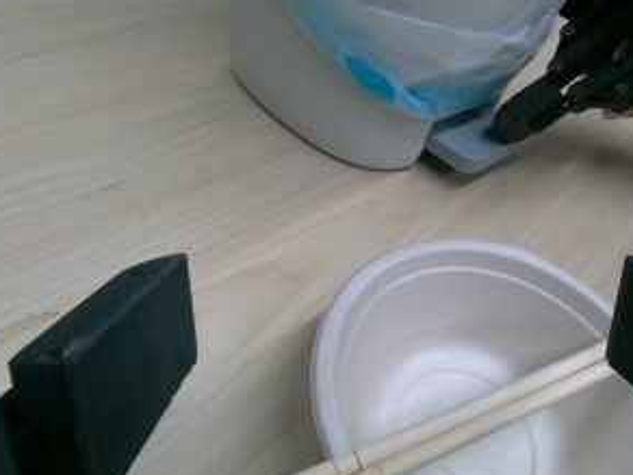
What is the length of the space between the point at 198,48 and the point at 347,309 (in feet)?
0.92

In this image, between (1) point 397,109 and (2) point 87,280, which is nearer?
(2) point 87,280

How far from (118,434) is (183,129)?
24.9 centimetres

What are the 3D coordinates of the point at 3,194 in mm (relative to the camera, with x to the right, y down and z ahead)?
(-150, -21, 241)

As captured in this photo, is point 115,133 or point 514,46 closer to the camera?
point 514,46

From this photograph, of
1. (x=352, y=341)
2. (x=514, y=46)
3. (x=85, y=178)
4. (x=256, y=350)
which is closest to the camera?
(x=352, y=341)

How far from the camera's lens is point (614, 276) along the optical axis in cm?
25.8

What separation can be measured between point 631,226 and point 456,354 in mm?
182

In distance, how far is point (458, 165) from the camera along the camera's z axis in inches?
10.95

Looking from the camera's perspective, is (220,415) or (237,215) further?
(237,215)

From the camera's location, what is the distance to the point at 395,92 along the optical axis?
23.6cm

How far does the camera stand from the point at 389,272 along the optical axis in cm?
18.0

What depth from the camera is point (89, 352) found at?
6.5 centimetres

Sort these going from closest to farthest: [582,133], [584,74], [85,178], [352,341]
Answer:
1. [352,341]
2. [85,178]
3. [584,74]
4. [582,133]

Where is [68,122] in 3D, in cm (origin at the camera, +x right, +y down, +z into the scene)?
(-14.1, -6.6, 28.4)

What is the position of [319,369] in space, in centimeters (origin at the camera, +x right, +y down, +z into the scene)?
(0.1, 4.1, 14.7)

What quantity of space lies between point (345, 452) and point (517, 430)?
0.10 meters

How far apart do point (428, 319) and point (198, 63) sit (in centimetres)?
25.9

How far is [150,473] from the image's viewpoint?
16.3 cm

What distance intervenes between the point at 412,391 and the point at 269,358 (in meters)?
0.06

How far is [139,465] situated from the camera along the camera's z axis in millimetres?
165

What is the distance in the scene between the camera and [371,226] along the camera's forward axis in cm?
26.0

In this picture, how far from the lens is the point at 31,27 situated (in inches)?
13.90
